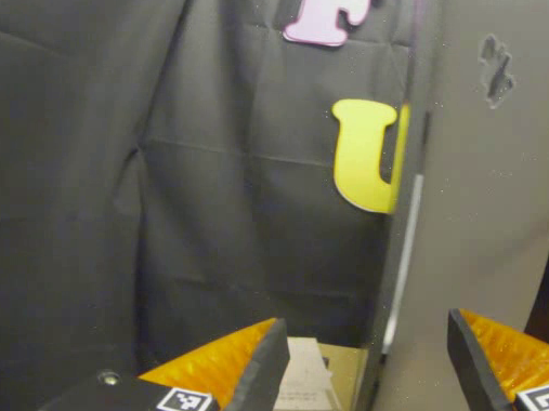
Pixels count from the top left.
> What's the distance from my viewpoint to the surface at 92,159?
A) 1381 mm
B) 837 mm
B) 837 mm
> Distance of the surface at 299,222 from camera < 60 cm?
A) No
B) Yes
A) No
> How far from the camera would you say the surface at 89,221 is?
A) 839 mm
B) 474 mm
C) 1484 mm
A) 839 mm
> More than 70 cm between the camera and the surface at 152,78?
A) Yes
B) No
A) Yes
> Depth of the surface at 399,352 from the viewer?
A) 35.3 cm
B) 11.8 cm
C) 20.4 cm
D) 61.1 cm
A) 35.3 cm
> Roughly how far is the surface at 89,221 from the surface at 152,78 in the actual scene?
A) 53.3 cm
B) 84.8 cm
A) 53.3 cm
